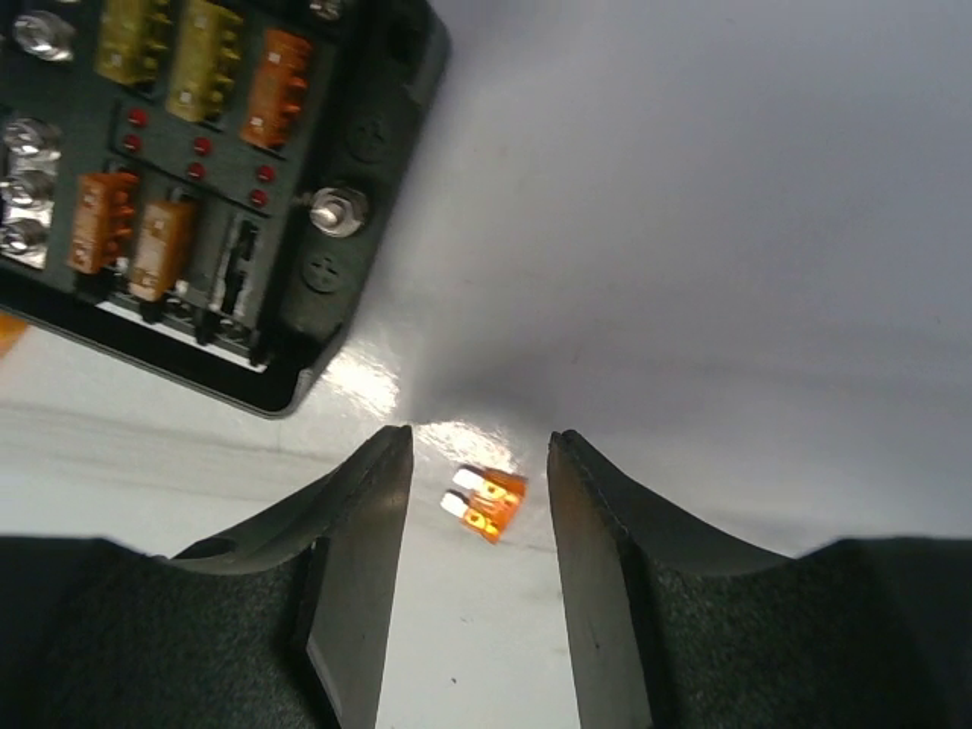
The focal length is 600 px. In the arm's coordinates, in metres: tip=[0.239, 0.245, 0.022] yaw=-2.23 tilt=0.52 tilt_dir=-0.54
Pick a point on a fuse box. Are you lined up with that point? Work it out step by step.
Fuse box: at (204, 152)
Where the gripper would land: (471, 422)
Error right in the picture ≈ -0.047 m
Error up in the picture ≈ 0.069 m
Picture right, in the arm's axes = (cos(yaw), sin(yaw)) = (cos(-2.23), sin(-2.23)) = (-0.612, -0.790)
Picture up, in the arm's axes = (-sin(yaw), cos(yaw)) = (0.790, -0.612)
Move = error right × picture right + error up × picture up = -0.047 × (-0.612, -0.790) + 0.069 × (0.790, -0.612) = (0.083, -0.005) m
Goal = tip + move = (0.239, 0.245) + (0.083, -0.005) = (0.322, 0.240) m
Length of the move = √(0.083² + (-0.005)²) = 0.083 m
Lined up (within 0.02 m)? 0.083 ≥ 0.02, so no
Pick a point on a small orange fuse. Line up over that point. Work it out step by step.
Small orange fuse: at (488, 500)
Where the gripper would land: (471, 422)
Error right in the picture ≈ 0.005 m
Error up in the picture ≈ -0.023 m
Picture right, in the arm's axes = (cos(yaw), sin(yaw)) = (cos(-2.23), sin(-2.23)) = (-0.612, -0.790)
Picture up, in the arm's axes = (-sin(yaw), cos(yaw)) = (0.790, -0.612)
Move = error right × picture right + error up × picture up = 0.005 × (-0.612, -0.790) + (-0.023) × (0.790, -0.612) = (-0.021, 0.010) m
Goal = tip + move = (0.239, 0.245) + (-0.021, 0.010) = (0.218, 0.255) m
Length of the move = √((-0.021)² + 0.010²) = 0.023 m
Lined up before the move (within 0.02 m)? 0.023 ≥ 0.02, so no
